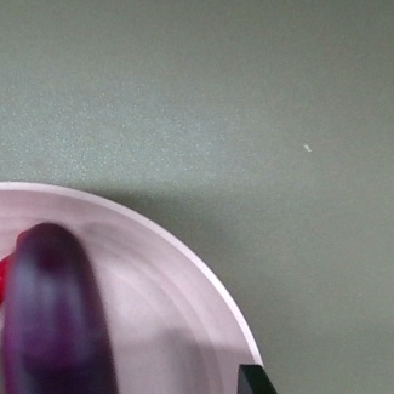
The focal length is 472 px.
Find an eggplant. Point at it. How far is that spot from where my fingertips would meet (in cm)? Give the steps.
Where the fingertips would meet: pixel (101, 373), depth: about 16.4 cm
Eggplant: pixel (61, 359), depth: about 15.8 cm
Ahead = object depth - fingertip depth = 15.8 - 16.4 = -0.6 cm
Right of the fingertips: about -1.3 cm
Down from the fingertips: about -0.7 cm
Distance = sqrt(ahead^2 + right^2 + down^2) = sqrt((-0.6)^2 + (-1.3)^2 + (-0.7)^2) = 1.6 cm
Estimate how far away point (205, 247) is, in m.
0.202
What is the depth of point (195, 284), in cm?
18.0
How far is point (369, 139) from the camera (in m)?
0.210
